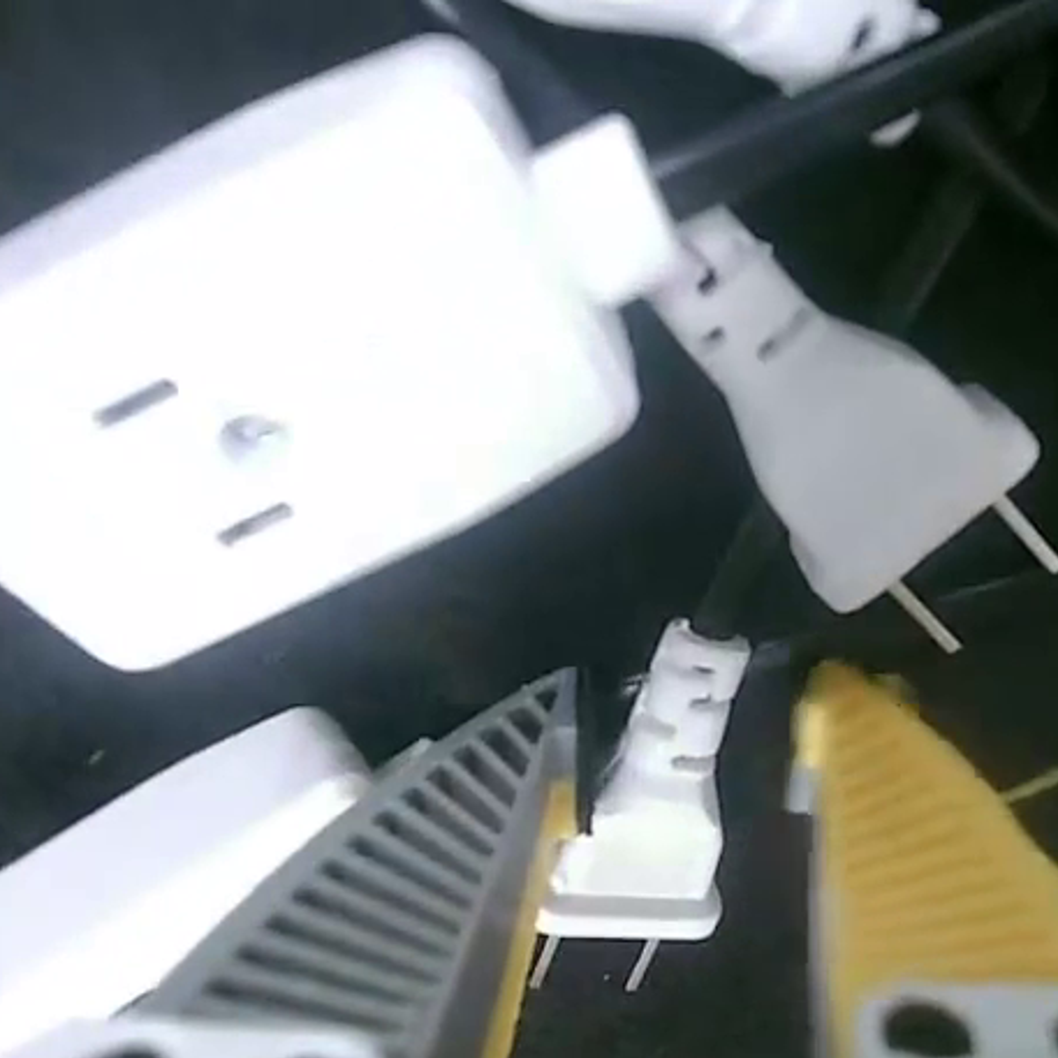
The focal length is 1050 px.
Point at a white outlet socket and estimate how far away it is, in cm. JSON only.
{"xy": [274, 348], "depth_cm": 7.4}
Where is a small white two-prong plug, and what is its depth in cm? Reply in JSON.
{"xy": [654, 809], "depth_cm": 12.2}
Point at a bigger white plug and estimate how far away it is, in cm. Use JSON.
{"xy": [867, 461], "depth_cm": 9.4}
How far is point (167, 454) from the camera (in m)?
0.08
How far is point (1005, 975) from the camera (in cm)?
8.1
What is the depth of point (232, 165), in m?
0.07
